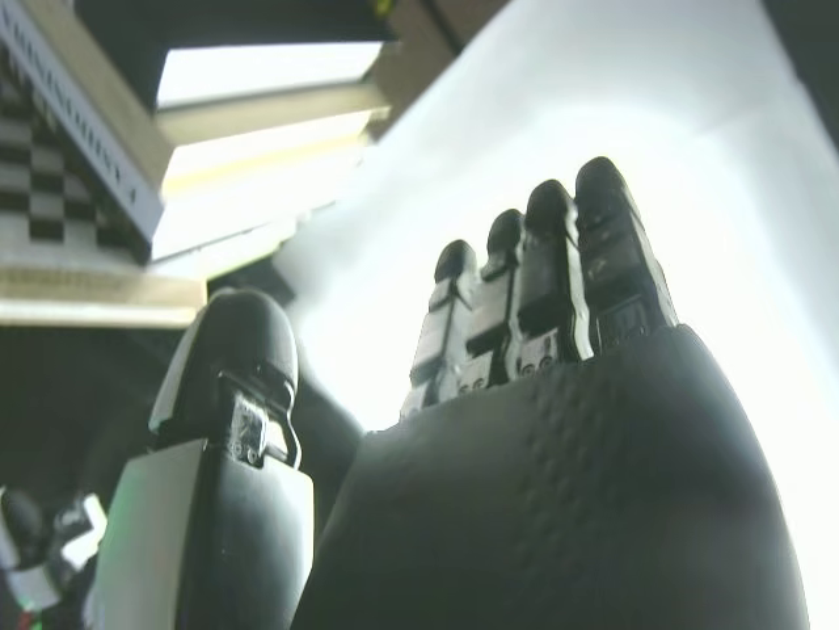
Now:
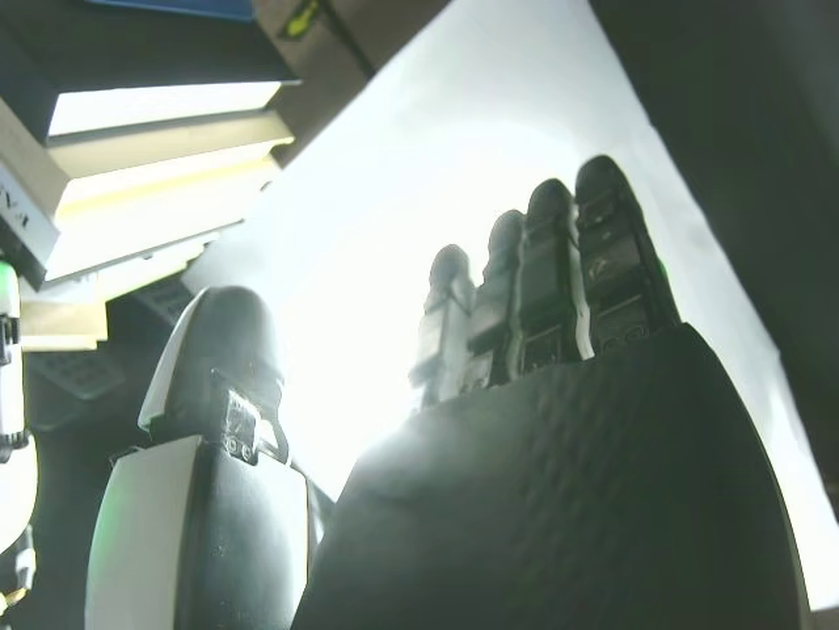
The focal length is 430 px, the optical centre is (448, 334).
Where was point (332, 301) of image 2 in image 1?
[416, 284]
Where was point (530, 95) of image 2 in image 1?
[649, 50]
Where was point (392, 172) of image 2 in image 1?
[486, 146]
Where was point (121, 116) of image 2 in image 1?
[225, 81]
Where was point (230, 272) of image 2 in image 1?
[318, 254]
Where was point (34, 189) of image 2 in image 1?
[142, 162]
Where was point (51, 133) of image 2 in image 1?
[160, 100]
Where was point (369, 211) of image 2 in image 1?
[458, 190]
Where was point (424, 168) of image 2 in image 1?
[520, 140]
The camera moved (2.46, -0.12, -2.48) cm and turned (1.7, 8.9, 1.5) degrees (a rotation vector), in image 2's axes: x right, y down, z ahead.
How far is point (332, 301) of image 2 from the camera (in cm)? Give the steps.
Same point in image 1: (416, 284)
Lens distortion: small
Corrected for the turn = (416, 284) rotated by (-1.7, -8.9, -1.5) degrees = (347, 298)
Disparity in x = 347 - 332 = 15 px
Pixels from centre = 347 - 448 = -101 px
Depth = (focal length × move right - pixels from centre × move ahead) / disparity = (430 × 2.46 - (-101) × (-2.48)) / 15 = (1057.8 - 250.48) / 15 = 807.32 / 15 = 53.8 cm
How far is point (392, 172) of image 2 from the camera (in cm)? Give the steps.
Same point in image 1: (486, 146)
Lens distortion: small
Corrected for the turn = (486, 146) rotated by (-1.7, -8.9, -1.5) degrees = (414, 161)
Disparity in x = 414 - 392 = 22 px
Pixels from centre = 414 - 448 = -34 px
Depth = (focal length × move right - pixels from centre × move ahead) / disparity = (430 × 2.46 - (-34) × (-2.48)) / 22 = (1057.8 - 84.32) / 22 = 973.48 / 22 = 44.2 cm
